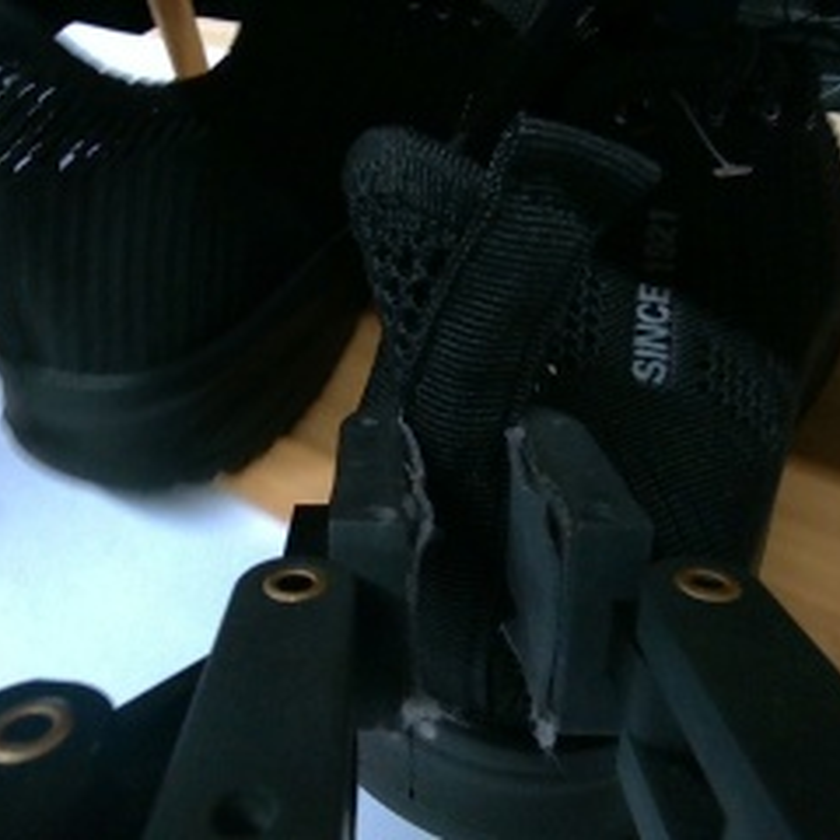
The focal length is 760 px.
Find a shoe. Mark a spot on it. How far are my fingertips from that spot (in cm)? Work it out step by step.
Where the fingertips would meet: at (447, 463), depth ≈ 11.2 cm
Shoe: at (159, 253), depth ≈ 18.0 cm
Ahead = object depth - fingertip depth = 18.0 - 11.2 = 6.8 cm
Right of the fingertips ≈ -6.3 cm
Down from the fingertips ≈ -4.6 cm
Distance = sqrt(ahead^2 + right^2 + down^2) = sqrt(6.8^2 + (-6.3)^2 + (-4.6)^2) = 10.3 cm
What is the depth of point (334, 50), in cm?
20.9
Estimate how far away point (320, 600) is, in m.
0.07
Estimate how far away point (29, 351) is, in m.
0.18
